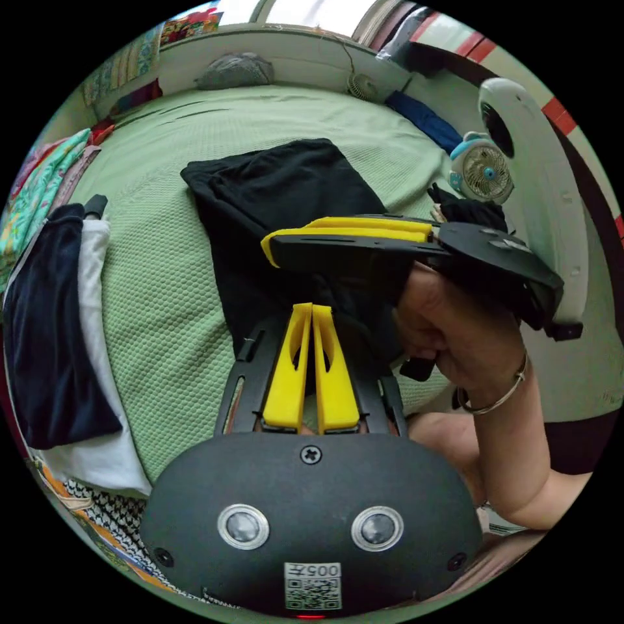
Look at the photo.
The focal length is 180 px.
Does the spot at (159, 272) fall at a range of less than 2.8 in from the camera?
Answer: no
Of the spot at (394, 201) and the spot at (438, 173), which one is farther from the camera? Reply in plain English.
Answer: As for the spot at (438, 173) and the spot at (394, 201), the farther away is the spot at (438, 173).
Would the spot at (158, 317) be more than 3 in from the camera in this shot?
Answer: yes
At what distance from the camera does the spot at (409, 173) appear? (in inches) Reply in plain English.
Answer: Looking through the camera, the spot at (409, 173) is about 14.2 in away.
